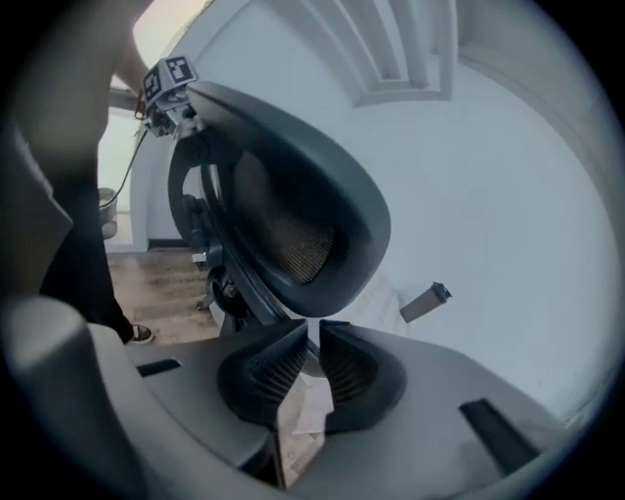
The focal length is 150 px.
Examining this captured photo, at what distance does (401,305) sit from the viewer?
649 millimetres

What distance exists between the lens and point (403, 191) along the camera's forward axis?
71.4cm

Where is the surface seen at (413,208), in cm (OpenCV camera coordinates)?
(53.9, -21.3, 68.9)

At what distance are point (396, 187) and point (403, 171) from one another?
10.4 cm

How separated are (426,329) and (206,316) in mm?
1377

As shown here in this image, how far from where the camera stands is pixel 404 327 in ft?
1.661

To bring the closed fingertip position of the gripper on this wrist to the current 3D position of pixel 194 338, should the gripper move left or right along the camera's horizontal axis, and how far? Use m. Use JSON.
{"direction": "left", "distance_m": 0.739}

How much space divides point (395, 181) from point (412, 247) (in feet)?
1.266

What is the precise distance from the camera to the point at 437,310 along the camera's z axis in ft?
1.965

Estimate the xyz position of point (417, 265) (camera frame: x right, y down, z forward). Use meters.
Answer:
(0.548, 0.090, 0.678)

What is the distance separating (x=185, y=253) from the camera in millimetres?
997

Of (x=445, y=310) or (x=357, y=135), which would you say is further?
(x=357, y=135)

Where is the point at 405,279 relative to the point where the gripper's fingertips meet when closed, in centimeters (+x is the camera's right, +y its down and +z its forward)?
(50.5, 11.8, 60.3)

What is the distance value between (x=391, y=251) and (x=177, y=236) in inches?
59.56

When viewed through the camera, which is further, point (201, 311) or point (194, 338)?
point (201, 311)

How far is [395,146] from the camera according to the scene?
2.354 feet

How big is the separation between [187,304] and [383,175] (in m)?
1.518

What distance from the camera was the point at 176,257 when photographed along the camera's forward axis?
922mm

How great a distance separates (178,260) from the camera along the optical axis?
923 mm

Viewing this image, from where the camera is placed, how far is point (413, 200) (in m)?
0.687

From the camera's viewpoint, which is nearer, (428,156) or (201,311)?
(428,156)

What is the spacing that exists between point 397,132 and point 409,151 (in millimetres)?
165

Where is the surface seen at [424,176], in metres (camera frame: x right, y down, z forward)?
(0.605, -0.392, 0.644)

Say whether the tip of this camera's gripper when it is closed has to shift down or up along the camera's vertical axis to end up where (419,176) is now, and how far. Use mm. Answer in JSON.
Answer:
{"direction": "up", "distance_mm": 448}

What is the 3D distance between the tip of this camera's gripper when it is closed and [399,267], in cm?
78.8
